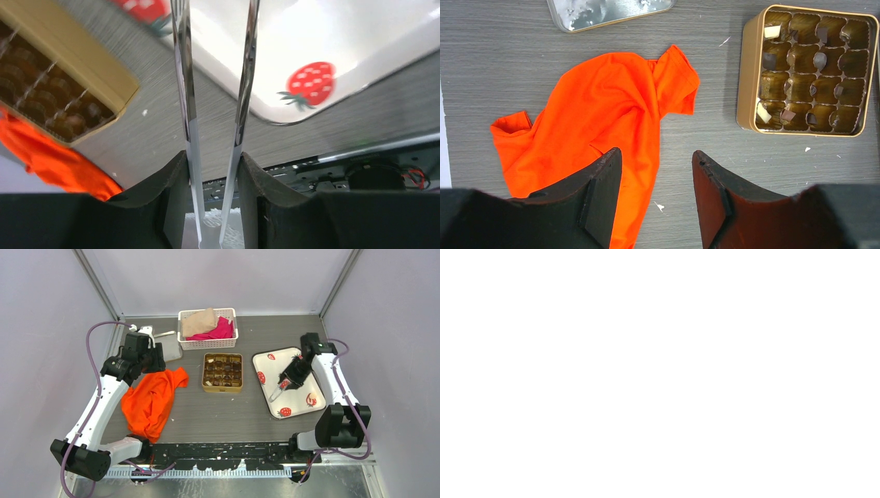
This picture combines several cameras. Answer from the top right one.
Query: Would a move to the left bring the gripper in line with the orange cloth at (595, 114)?
A: Yes
B: No
Result: A
Query: Which side of the fingers is the chocolate at (820, 59) on, and how far over?
A: 251 millimeters right
B: 251 millimeters left
Result: A
Query: How far do I need to slide sideways to line up with the gold tin at (747, 73)?
A: 137 millimeters left
B: 137 millimeters right
Result: B
